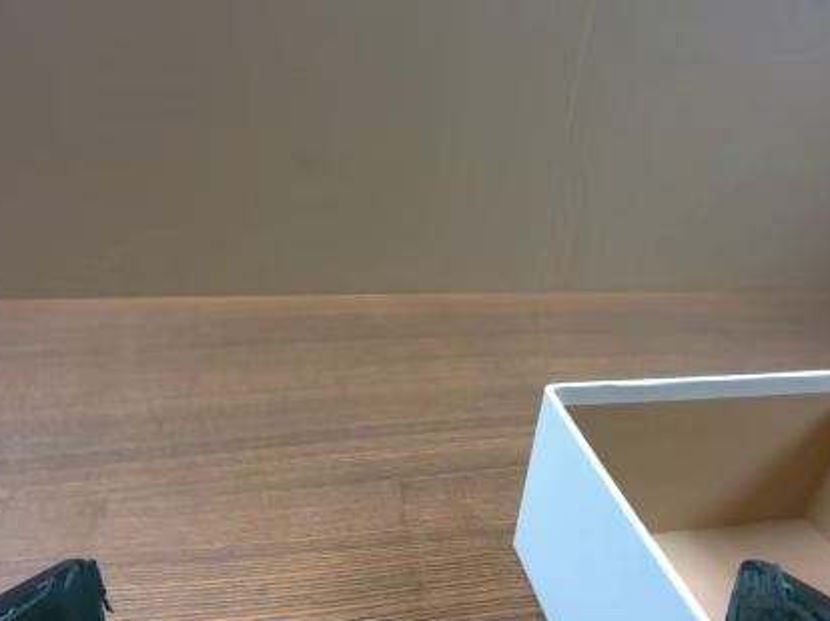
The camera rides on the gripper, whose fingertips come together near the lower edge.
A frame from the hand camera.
Measured sideways from the fingers, the position of the box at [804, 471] is 21.6 centimeters right.
The box is at a depth of 36.2 centimeters.
